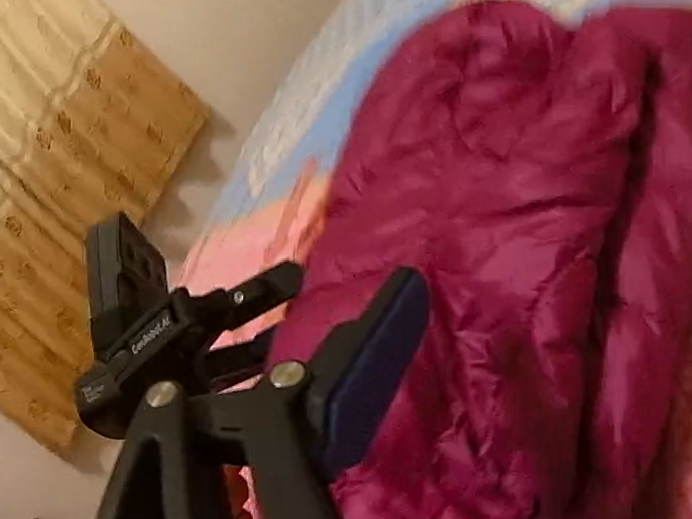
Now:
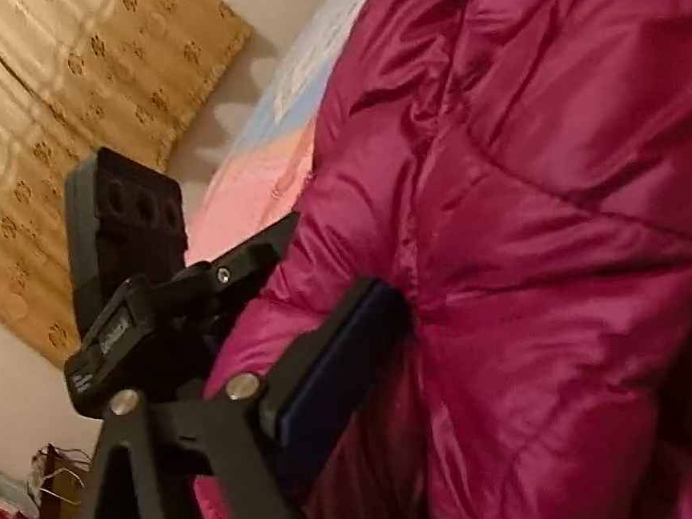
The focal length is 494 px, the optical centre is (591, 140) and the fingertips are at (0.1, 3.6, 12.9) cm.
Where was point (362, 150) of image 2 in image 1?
[382, 192]
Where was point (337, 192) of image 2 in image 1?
[356, 229]
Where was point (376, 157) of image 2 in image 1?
[396, 196]
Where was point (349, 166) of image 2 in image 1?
[369, 207]
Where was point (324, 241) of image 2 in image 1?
[345, 268]
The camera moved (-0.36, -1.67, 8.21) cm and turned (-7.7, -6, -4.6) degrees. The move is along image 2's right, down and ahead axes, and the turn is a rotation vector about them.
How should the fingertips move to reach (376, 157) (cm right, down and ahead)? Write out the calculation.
Match in image 1: (396, 196)
Lens distortion: significant, but it mostly cancels in the depth
With the camera's turn undone = (396, 196) rotated by (7.7, 6, 4.6) degrees = (453, 115)
Shift in x = 453 - 376 = 77 px
Pixels from centre = 453 - 591 = -138 px
Depth = (focal length * move right - pixels from centre * move ahead) / shift = (494 * (-0.36) - (-138) * 8.21) / 77 = (-177.84 - (-1132.98)) / 77 = 955.14 / 77 = 12.4 cm
Right of the camera: about -5.8 cm
Down from the camera: about 0.4 cm
Offset = (right, down, depth) - fingertips = (-5.8, 0.4, 12.4) - (0.1, 3.6, 12.9) = (-5.9, -3.2, -0.5) cm
If I closed now, would that point be between the fingertips? no
